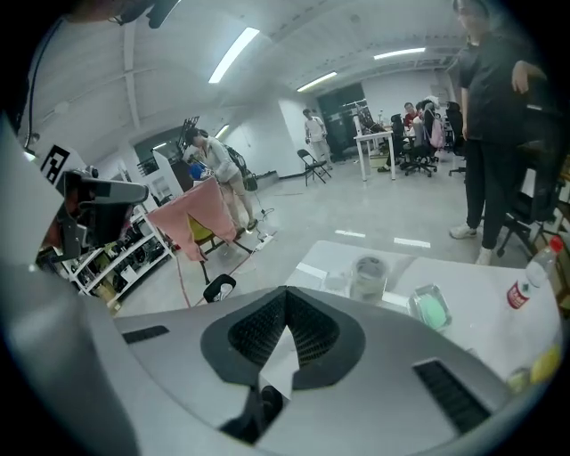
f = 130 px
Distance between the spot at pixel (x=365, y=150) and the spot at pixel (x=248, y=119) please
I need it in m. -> roughly 4.142 metres
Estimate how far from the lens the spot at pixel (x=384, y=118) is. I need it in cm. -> roughly 199.2 centimetres
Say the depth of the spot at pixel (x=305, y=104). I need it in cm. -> roughly 374.7 centimetres
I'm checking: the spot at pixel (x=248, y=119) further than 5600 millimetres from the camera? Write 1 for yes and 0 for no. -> 0
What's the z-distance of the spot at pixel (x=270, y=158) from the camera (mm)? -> roughly 4358 millimetres
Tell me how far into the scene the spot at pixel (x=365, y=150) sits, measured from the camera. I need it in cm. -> roughly 400.4 centimetres
